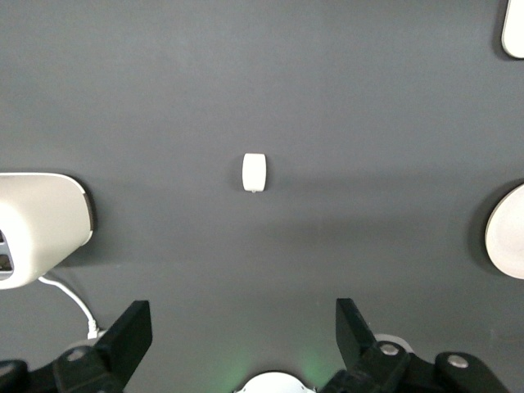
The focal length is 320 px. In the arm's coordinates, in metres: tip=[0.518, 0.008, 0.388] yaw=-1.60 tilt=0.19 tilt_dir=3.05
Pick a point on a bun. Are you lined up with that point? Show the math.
Bun: pixel (254, 172)
Going straight down, the gripper lands at: (260, 177)
Error right in the picture ≈ -0.010 m
Error up in the picture ≈ 0.009 m
Picture right, in the arm's axes = (cos(yaw), sin(yaw)) = (cos(-1.60), sin(-1.60)) = (-0.029, -1.000)
Picture up, in the arm's axes = (-sin(yaw), cos(yaw)) = (1.000, -0.029)
Move = error right × picture right + error up × picture up = -0.010 × (-0.029, -1.000) + 0.009 × (1.000, -0.029) = (0.009, 0.010) m
New position = tip + move = (0.518, 0.008) + (0.009, 0.010) = (0.527, 0.018) m
Distance to move = √(0.009² + 0.010²) = 0.013 m
Lined up (within 0.02 m)? 0.013 < 0.02, so yes
